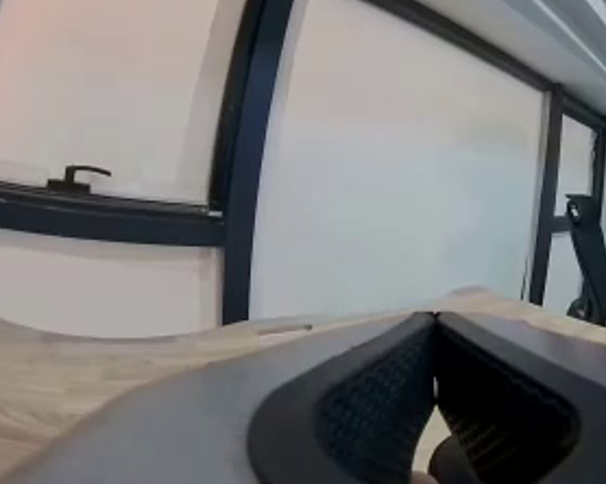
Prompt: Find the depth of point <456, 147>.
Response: approximately 51.3 in

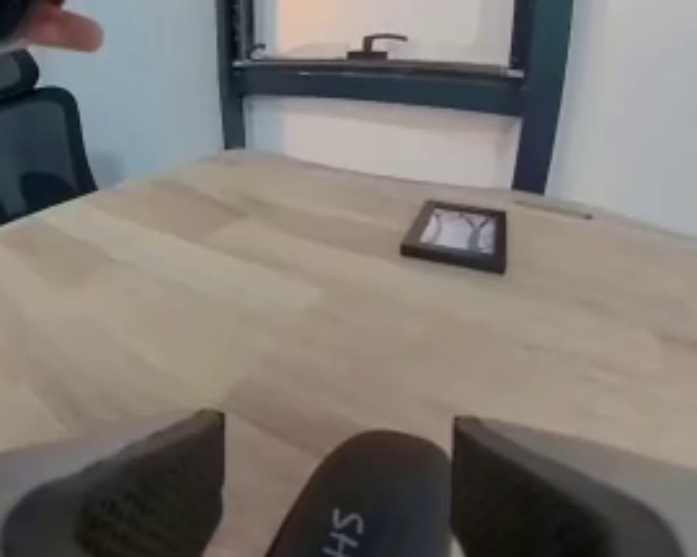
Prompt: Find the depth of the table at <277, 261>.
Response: approximately 16.3 in

